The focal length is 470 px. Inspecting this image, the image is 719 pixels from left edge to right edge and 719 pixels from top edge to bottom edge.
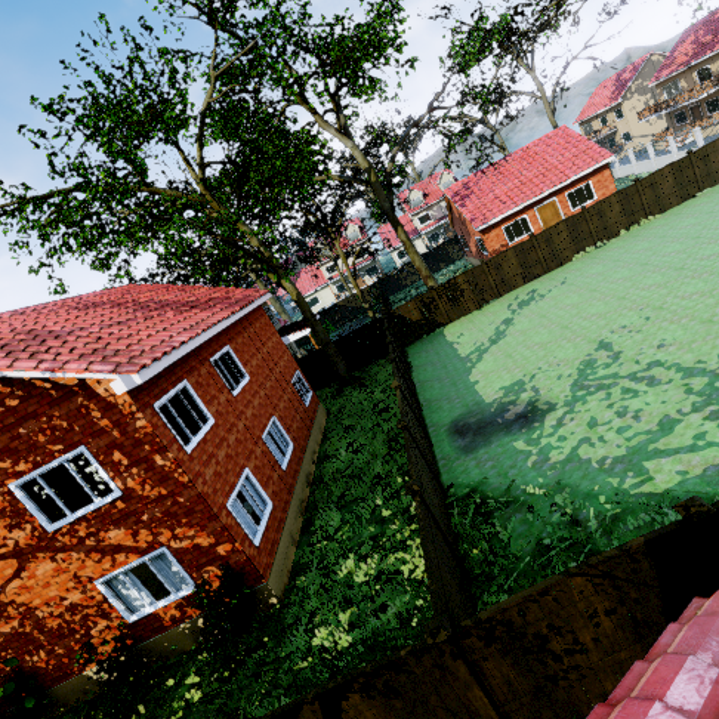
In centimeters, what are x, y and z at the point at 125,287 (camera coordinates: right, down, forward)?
(-1021, -314, 2205)

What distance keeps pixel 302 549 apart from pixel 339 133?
28153 mm

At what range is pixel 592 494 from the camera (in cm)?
972

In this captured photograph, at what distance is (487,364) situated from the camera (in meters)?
19.4

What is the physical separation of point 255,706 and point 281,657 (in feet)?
3.85

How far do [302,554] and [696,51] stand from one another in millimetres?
57138

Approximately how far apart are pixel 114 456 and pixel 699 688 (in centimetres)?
1149

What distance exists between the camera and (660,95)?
4944 cm

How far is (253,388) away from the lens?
17.4 meters

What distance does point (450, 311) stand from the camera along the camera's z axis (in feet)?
92.3

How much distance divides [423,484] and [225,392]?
767 centimetres

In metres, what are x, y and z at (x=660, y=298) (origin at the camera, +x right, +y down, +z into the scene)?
(11.12, -2.26, 16.47)

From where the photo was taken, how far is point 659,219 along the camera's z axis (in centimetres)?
2548

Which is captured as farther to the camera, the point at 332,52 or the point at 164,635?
the point at 332,52

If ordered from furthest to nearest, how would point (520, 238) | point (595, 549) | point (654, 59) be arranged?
point (654, 59)
point (520, 238)
point (595, 549)

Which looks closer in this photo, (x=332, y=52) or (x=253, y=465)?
(x=253, y=465)

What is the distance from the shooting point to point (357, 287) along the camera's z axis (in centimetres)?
3815

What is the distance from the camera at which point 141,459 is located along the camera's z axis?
36.6 ft

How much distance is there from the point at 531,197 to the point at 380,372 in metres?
17.2

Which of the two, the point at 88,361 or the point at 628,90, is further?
the point at 628,90

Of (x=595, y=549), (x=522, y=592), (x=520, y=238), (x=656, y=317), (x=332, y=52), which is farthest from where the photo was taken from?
(x=520, y=238)

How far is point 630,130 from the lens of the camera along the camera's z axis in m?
57.4

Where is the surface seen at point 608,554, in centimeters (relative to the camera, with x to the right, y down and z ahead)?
(301, 235, 540)
